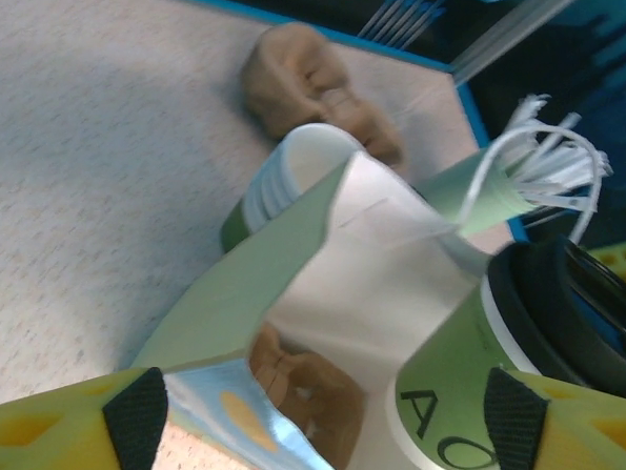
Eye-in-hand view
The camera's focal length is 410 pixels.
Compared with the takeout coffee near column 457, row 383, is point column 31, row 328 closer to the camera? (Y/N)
N
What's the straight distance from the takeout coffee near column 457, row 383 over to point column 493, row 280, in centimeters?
5.1 cm
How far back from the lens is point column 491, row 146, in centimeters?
49.6 cm
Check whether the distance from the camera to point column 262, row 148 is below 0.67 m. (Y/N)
Y
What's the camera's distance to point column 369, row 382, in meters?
0.394 m
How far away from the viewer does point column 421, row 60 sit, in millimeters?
814 mm
